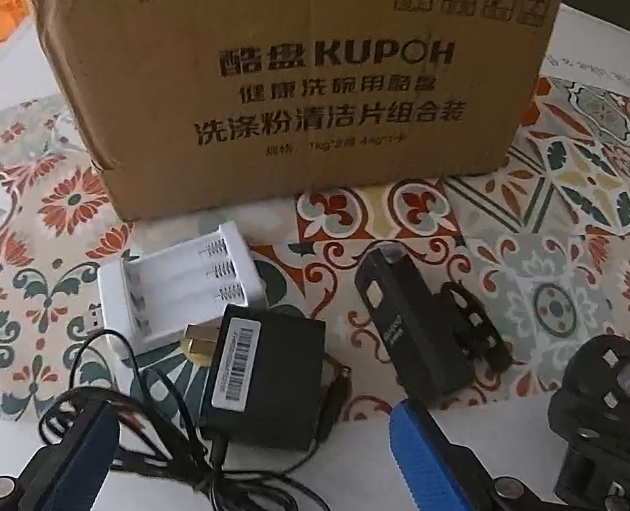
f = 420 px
The range from the camera to pixel <549, 284> is 0.210 m.
The range from the camera to pixel <479, 125> is 0.211 m.
The range from the camera to pixel <498, 273> is 0.213 m.
The range from the camera to pixel <413, 94> is 0.185 m.
The range from the camera to pixel <155, 25> is 0.128 m.
The range from the camera to pixel <330, 181> is 0.227 m.
A string stretched from pixel <498, 273> to pixel <155, 25> would measure 0.201 m.
